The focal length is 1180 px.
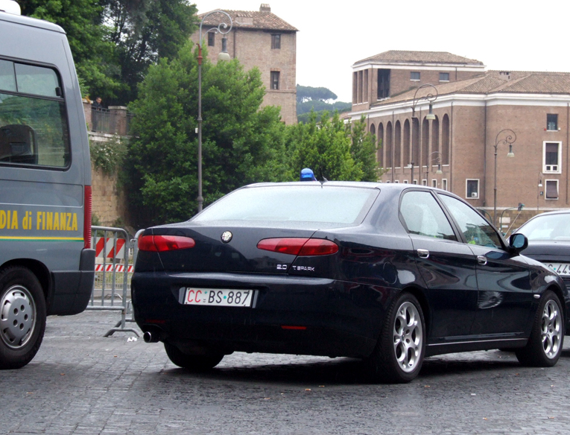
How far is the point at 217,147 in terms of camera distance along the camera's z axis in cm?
6273

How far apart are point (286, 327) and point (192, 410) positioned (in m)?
1.17

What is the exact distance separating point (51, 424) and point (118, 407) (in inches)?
29.9

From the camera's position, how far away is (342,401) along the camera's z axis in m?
7.82

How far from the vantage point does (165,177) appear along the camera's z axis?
198ft

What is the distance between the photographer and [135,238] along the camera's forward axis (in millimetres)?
14852

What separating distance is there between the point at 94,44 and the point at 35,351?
129 ft

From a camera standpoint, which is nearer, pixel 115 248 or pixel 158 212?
pixel 115 248

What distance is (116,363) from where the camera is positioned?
33.3 ft

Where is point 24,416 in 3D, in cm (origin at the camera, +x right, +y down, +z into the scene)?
(-151, 116, 690)

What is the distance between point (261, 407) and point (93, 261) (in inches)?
138

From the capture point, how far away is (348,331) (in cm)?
820

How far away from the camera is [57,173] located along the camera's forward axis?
10.0 meters

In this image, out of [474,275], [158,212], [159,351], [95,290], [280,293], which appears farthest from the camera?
[158,212]

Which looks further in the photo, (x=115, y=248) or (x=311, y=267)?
(x=115, y=248)

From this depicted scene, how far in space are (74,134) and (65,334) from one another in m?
4.71

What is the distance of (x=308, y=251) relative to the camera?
322 inches

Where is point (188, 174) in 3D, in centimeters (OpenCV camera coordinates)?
(-512, -226, 6258)

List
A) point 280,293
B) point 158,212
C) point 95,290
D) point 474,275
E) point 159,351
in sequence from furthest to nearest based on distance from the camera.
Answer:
1. point 158,212
2. point 95,290
3. point 159,351
4. point 474,275
5. point 280,293

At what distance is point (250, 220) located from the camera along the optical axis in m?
8.65

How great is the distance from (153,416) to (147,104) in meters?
56.4

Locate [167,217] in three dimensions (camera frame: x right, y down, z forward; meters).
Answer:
(-6.17, 0.02, 62.10)
